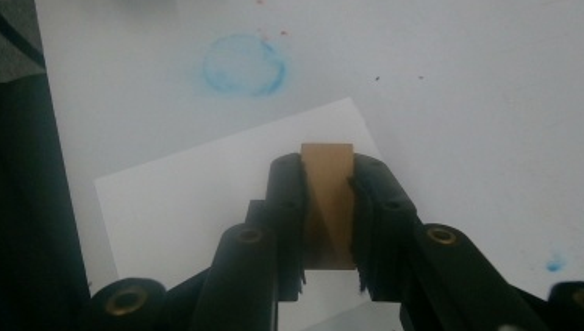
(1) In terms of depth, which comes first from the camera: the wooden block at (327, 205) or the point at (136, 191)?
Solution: Pretty sure it's the wooden block at (327, 205).
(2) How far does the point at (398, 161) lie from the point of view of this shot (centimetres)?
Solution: 19.4 cm or so.
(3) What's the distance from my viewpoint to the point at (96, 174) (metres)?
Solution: The depth is 0.173 m.
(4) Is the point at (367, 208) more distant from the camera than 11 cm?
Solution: Nope.
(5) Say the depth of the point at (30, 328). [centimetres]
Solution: 17.0 cm, roughly.
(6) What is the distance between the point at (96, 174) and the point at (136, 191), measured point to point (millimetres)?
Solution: About 23 mm apart.
